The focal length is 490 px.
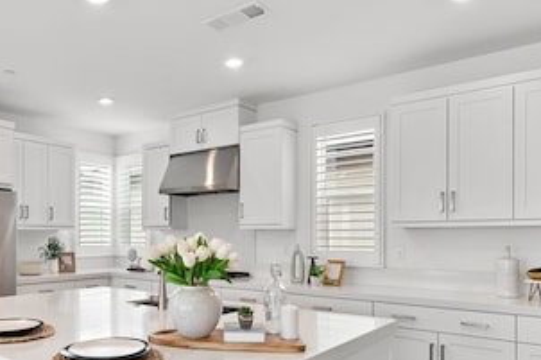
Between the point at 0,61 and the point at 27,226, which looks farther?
the point at 27,226

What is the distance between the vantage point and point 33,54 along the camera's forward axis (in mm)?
3378

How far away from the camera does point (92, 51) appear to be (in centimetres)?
340

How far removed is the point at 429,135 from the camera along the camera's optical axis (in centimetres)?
399

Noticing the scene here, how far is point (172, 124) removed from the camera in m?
5.11

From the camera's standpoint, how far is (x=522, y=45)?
157 inches

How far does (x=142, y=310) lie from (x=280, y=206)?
2231 mm

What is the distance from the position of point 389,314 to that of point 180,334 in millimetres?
2243

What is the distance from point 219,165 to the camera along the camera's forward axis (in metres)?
4.76

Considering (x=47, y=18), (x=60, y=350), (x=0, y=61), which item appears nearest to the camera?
(x=60, y=350)

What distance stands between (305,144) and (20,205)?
9.23 ft

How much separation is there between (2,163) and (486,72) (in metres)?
4.00

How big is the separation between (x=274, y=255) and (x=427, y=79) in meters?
1.93

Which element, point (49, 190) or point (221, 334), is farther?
point (49, 190)

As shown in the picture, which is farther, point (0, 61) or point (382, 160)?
point (382, 160)

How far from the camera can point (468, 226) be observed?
3934mm

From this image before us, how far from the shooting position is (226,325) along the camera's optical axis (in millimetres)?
2052

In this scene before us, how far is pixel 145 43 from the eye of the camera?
11.0 ft

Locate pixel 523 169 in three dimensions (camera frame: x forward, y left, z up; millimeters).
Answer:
(3668, -1566, 36)

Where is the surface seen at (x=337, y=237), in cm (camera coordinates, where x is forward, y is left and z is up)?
(450, -54, -52)

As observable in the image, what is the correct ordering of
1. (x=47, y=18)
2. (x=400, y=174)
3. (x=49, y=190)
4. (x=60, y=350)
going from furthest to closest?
1. (x=49, y=190)
2. (x=400, y=174)
3. (x=47, y=18)
4. (x=60, y=350)

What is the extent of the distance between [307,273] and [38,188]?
2.79 m

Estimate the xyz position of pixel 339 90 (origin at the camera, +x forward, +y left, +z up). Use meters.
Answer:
(4.68, -0.54, 0.76)
